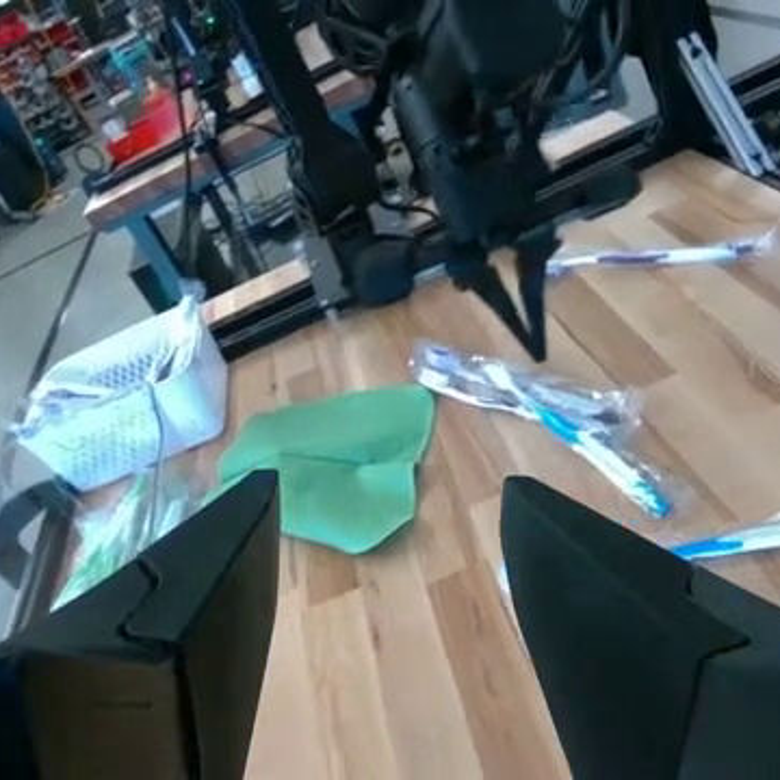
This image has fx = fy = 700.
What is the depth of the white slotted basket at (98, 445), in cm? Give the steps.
True size ~ 20.5 cm
Opposite edges: (31, 450), (222, 358)
Size in pixels = sqrt((222 - 31)**2 + (450 - 358)**2) = 212 px
Depth = focal length * true size / size in pixels = 700 * 20.5 / 212 = 67.7 cm
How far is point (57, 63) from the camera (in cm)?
509.5
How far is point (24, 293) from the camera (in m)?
4.171
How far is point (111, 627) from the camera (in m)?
0.062
